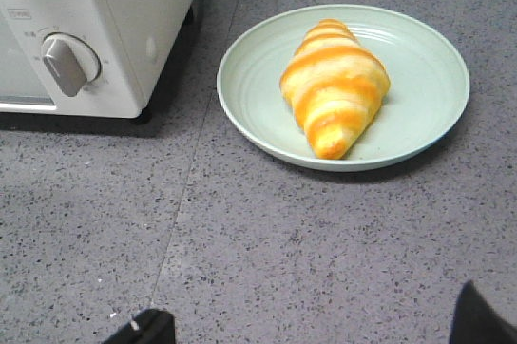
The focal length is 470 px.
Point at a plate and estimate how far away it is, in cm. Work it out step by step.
Location: (425, 101)
Opposite edges: (217, 88), (469, 88)
Size in pixels = 469 - 217 = 252 px
Physical size ≈ 19.2 cm
Depth = focal length * physical size / size in pixels = 470 * 19.2 / 252 = 35.8 cm
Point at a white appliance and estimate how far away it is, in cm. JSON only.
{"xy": [86, 55], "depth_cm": 29.9}
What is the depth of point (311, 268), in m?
0.299
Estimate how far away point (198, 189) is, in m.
0.341
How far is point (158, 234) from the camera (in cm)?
31.7
